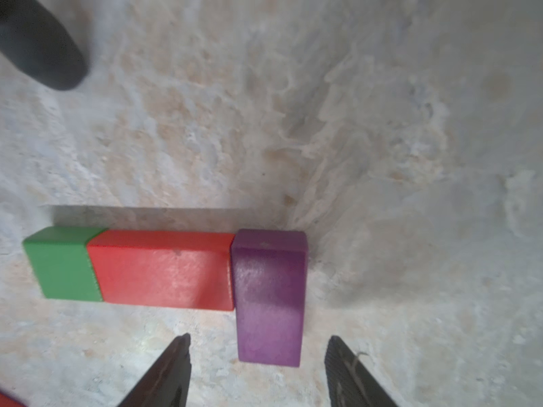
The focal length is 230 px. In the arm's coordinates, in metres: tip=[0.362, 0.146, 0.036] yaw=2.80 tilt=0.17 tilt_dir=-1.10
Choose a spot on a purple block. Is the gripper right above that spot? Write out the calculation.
Purple block: at (268, 296)
Spot straight below the gripper: (260, 331)
Error right in the picture: about 0.003 m
Error up in the picture: about 0.018 m
Picture right, in the arm's axes = (cos(yaw), sin(yaw)) = (cos(2.80), sin(2.80)) = (-0.942, 0.335)
Picture up, in the arm's axes = (-sin(yaw), cos(yaw)) = (-0.335, -0.942)
Move = error right * picture right + error up * picture up = 0.003 * (-0.942, 0.335) + 0.018 * (-0.335, -0.942) = (-0.009, -0.016) m
Goal = tip + move = (0.362, 0.146) + (-0.009, -0.016) = (0.353, 0.130) m
Distance to move = sqrt((-0.009)^2 + (-0.016)^2) = 0.018 m
Lined up (within 0.02 m)? 0.018 < 0.02, so yes
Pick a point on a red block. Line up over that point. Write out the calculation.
Red block: at (162, 272)
Spot straight below the gripper: (260, 331)
Error right in the picture: about -0.042 m
Error up in the picture: about 0.025 m
Picture right, in the arm's axes = (cos(yaw), sin(yaw)) = (cos(2.80), sin(2.80)) = (-0.942, 0.335)
Picture up, in the arm's axes = (-sin(yaw), cos(yaw)) = (-0.335, -0.942)
Move = error right * picture right + error up * picture up = -0.042 * (-0.942, 0.335) + 0.025 * (-0.335, -0.942) = (0.031, -0.038) m
Goal = tip + move = (0.362, 0.146) + (0.031, -0.038) = (0.393, 0.108) m
Distance to move = sqrt(0.031^2 + (-0.038)^2) = 0.049 m
Lined up before moving (within 0.02 m)? 0.049 >= 0.02, so no
